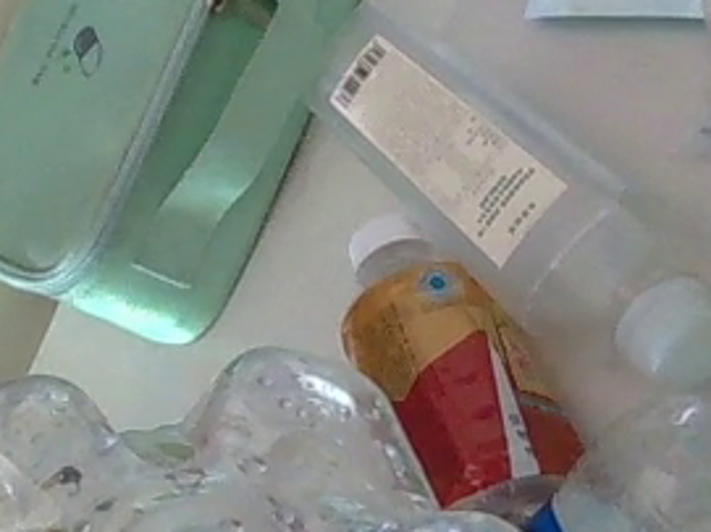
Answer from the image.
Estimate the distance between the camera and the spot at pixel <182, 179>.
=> 18.6 in
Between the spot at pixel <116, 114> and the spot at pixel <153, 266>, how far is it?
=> 2.9 in
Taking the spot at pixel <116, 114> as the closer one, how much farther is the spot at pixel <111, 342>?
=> 3.8 in
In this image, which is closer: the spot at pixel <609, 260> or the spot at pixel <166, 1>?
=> the spot at pixel <609, 260>
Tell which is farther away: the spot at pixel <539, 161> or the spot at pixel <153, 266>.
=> the spot at pixel <153, 266>
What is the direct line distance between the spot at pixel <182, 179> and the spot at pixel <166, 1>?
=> 3.4 in
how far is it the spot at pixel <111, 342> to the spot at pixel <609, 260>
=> 13.2 in
